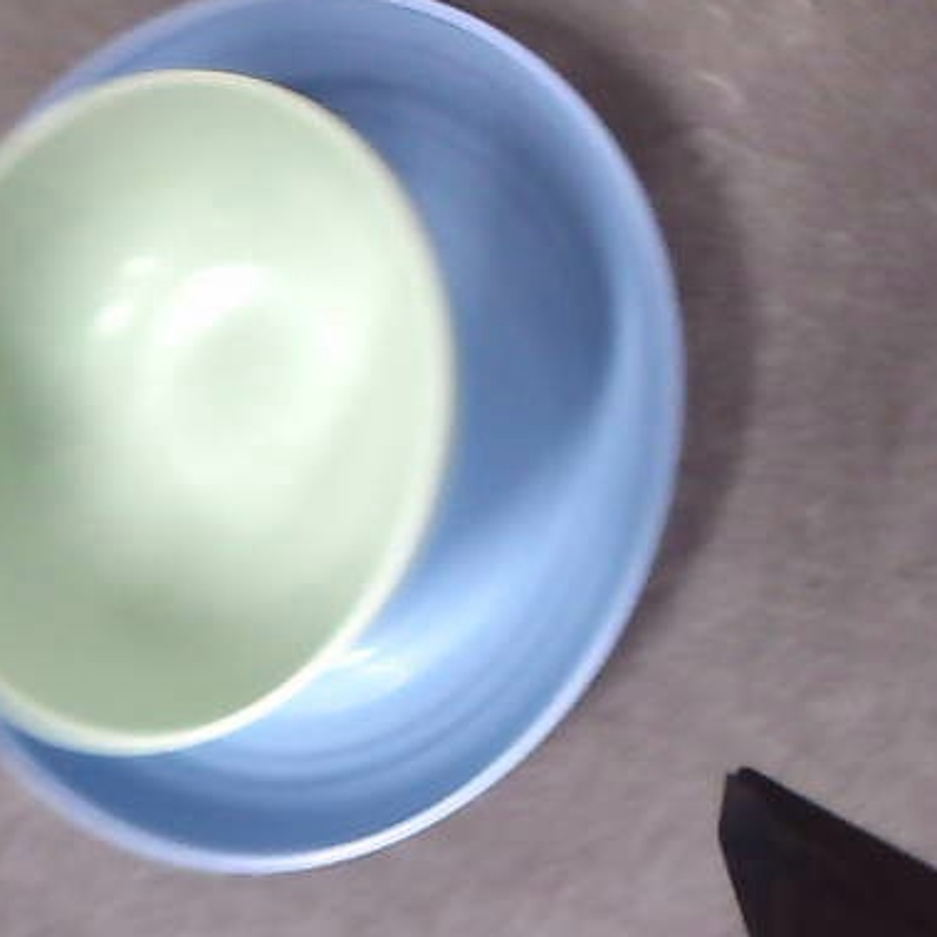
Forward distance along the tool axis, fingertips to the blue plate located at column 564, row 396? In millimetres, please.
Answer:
141 mm
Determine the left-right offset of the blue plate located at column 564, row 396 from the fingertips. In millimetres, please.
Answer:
right: 56 mm
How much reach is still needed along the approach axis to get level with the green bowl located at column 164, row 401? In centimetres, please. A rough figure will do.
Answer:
18 cm
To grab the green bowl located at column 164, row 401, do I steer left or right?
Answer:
left
